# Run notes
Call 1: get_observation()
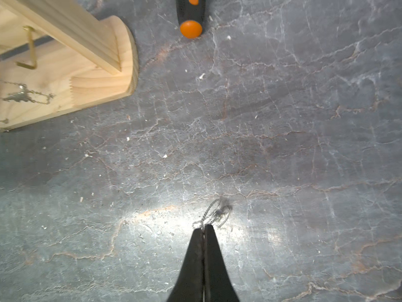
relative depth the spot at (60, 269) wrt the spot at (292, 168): 2.6 inches
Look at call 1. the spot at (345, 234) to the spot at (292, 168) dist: 2.9 inches
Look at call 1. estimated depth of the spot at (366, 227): 6.2 inches
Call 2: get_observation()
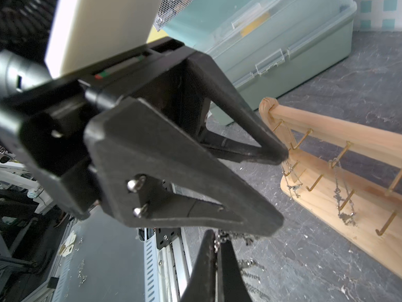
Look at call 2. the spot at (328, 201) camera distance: 11.0 inches
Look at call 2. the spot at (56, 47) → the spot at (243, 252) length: 14.2 inches
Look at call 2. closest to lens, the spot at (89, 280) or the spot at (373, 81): The spot at (373, 81)
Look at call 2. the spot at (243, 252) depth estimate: 12.9 inches
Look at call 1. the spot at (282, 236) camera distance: 6.8 inches
